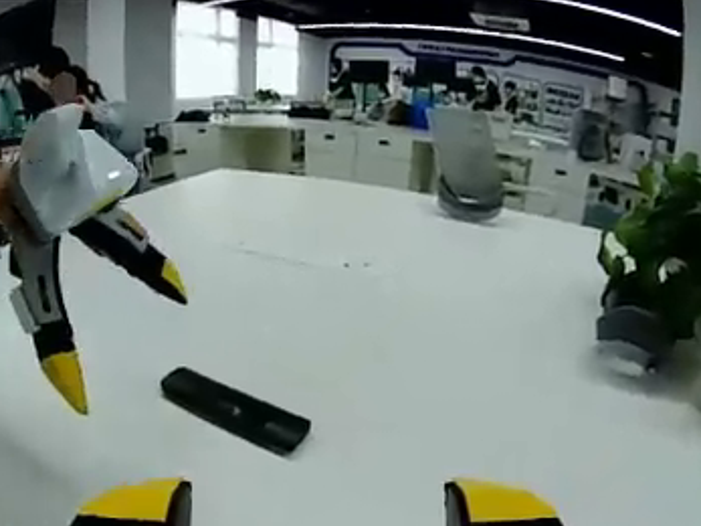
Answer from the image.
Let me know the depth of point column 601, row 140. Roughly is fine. Estimated at 106 inches.
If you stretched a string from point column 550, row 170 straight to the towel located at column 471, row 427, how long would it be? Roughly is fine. I don't see any towel in this image.
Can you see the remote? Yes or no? yes
